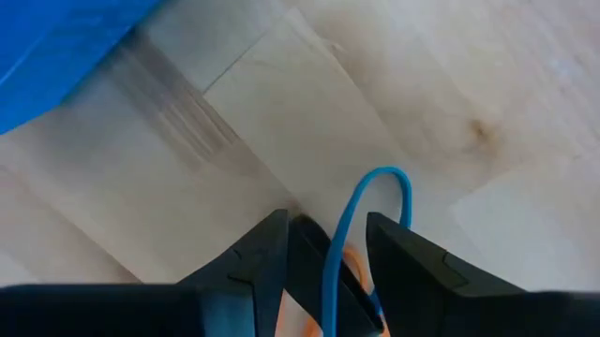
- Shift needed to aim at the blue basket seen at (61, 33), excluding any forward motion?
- Needs 6.4 centimeters to the left and 6.0 centimeters up to point at the blue basket seen at (61, 33).
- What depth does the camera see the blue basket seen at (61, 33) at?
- It's 6.7 centimeters away.
